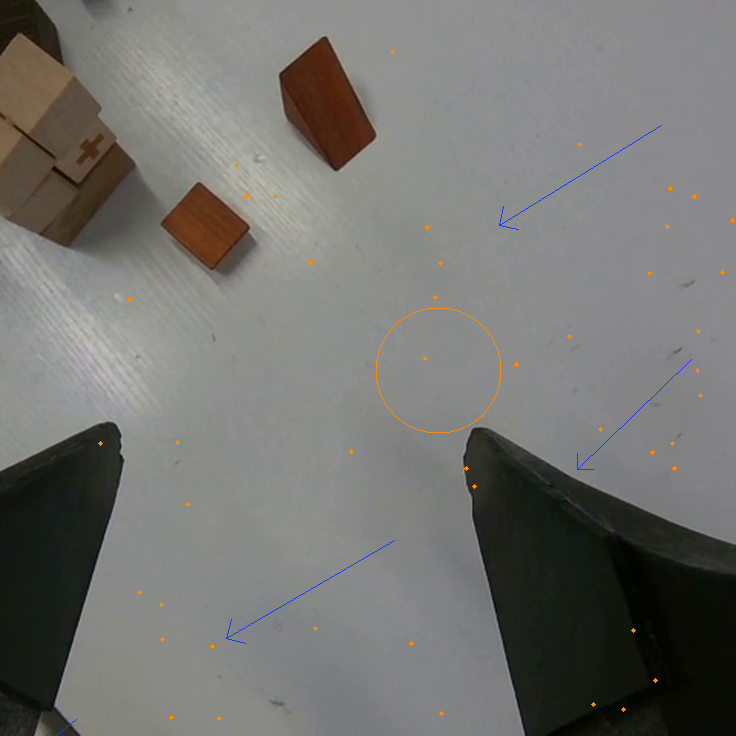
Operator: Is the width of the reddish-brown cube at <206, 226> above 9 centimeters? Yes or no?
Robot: No
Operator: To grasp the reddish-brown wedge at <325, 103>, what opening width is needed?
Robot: 3.5 centimeters
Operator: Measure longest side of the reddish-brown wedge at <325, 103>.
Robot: 5.8 centimeters
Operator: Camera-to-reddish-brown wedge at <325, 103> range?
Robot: 29.7 centimeters
